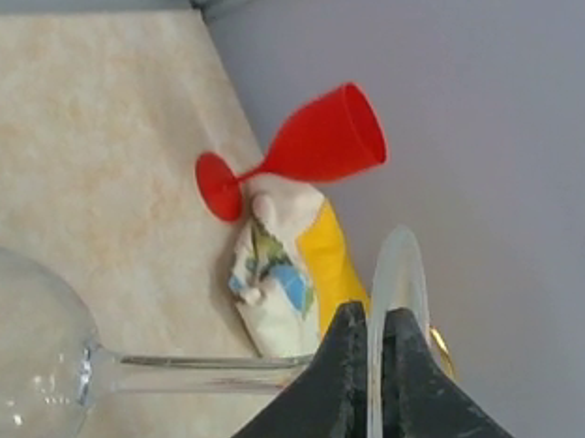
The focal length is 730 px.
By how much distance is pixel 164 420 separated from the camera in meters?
0.558

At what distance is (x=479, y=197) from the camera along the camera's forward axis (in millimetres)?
837

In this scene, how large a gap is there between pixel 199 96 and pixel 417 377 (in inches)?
27.19

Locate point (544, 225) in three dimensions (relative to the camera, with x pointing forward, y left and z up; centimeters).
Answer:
(81.9, -29.1, -0.7)

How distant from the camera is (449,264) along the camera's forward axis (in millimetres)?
872

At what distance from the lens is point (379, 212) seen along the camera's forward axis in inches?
34.83

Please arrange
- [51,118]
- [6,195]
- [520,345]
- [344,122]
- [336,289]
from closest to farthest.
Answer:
[6,195] → [51,118] → [344,122] → [336,289] → [520,345]

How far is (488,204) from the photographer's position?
0.835 metres

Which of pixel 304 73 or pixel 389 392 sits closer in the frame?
pixel 389 392

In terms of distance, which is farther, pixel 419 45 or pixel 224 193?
pixel 419 45

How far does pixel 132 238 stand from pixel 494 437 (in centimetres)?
53.7

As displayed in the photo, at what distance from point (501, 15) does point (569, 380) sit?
44.0 cm

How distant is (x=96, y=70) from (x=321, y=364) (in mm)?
564

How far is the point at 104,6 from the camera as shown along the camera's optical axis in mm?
676

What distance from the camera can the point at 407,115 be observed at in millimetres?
840

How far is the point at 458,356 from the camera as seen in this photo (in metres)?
0.900

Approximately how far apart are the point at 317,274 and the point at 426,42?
0.942 ft

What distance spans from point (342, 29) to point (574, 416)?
54.7 centimetres

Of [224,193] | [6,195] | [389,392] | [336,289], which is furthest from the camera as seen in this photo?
[336,289]

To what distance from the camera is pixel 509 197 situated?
0.825 metres

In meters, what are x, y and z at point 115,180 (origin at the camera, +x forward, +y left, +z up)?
(0.602, 0.139, 0.030)

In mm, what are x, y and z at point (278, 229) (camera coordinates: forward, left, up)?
(737, 13, -10)
